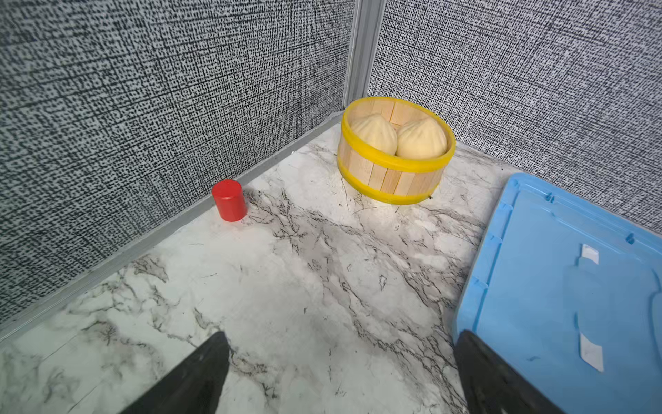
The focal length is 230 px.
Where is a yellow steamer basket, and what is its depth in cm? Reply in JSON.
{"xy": [394, 180], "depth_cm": 29.3}
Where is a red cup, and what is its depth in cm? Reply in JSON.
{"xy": [226, 191], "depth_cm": 24.6}
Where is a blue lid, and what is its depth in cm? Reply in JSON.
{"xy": [562, 299], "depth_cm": 25.4}
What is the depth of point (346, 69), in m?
0.51
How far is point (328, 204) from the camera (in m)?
0.30
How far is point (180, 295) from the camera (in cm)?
21.0
